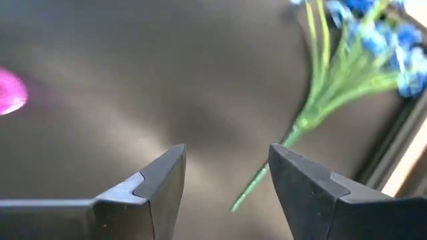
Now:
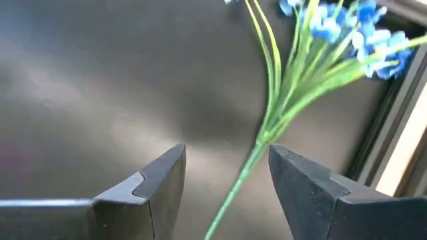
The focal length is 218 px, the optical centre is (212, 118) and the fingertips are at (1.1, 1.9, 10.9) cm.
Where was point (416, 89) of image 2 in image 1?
out of view
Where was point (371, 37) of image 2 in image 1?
[409, 55]
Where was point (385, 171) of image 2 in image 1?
[391, 175]
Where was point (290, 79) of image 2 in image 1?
[333, 79]
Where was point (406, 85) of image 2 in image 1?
[420, 106]
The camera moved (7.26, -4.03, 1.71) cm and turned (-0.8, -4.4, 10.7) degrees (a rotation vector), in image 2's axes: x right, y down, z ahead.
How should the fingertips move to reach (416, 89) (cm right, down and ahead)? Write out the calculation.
Same point in image 1: out of view, so can't triangulate
Depth ~ 21.8 cm
Right of the camera ~ 20.7 cm
Down from the camera ~ -3.0 cm
Offset = (right, down, depth) - fingertips = (20.7, -3.0, 21.8) - (1.1, 1.9, 10.9) = (19.6, -4.9, 10.9) cm
Between the fingers? no
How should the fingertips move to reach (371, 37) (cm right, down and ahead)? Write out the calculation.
Same point in image 1: (409, 55)
Lens distortion: small
Corrected for the turn = (409, 55) rotated by (0.8, 4.4, -10.7) degrees = (426, 7)
Parallax in x = 426 - 371 = 55 px
Pixels from centre = 426 - 212 = 214 px
Depth = (focal length * move right - pixels from centre * move ahead) / parallax = (218 * 7.26 - 214 * 1.71) / 55 = (1582.68 - 365.94) / 55 = 1216.74 / 55 = 22.1 cm
Right of the camera ~ 16.4 cm
Down from the camera ~ -8.4 cm
Offset = (right, down, depth) - fingertips = (16.4, -8.4, 22.1) - (1.1, 1.9, 10.9) = (15.3, -10.3, 11.2) cm
Between the fingers? no
